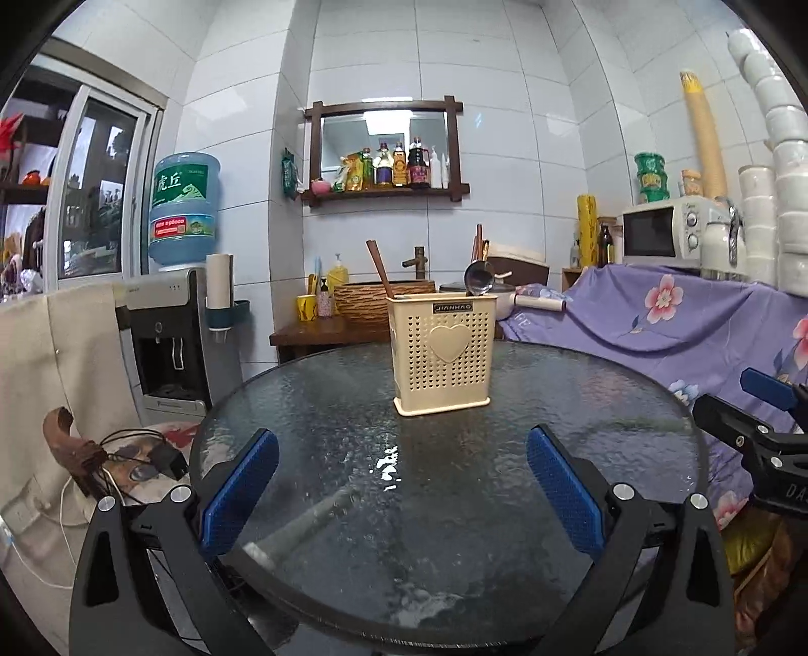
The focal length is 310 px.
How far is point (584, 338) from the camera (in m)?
0.87
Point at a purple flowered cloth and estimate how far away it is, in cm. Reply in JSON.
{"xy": [646, 322], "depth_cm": 75.8}
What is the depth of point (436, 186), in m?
1.26
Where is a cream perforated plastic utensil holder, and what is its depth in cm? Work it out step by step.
Location: (442, 335)
Edge pixels: (392, 355), (491, 352)
Apparent size = √((491 - 392)² + (355 - 352)²) = 99 px
Actual size ≈ 13.5 cm
Distance = focal length × actual size / apparent size = 310 × 13.5 / 99 = 42.3 cm
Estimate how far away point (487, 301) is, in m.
0.39
